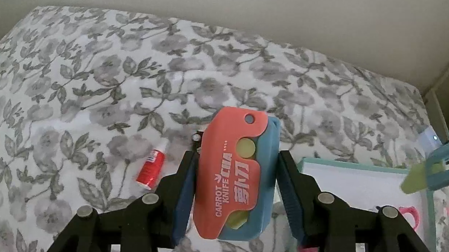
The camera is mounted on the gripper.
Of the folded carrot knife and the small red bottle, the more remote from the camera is the small red bottle.
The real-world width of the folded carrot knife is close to 4 cm.
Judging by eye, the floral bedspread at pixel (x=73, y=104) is 32 cm from the camera.
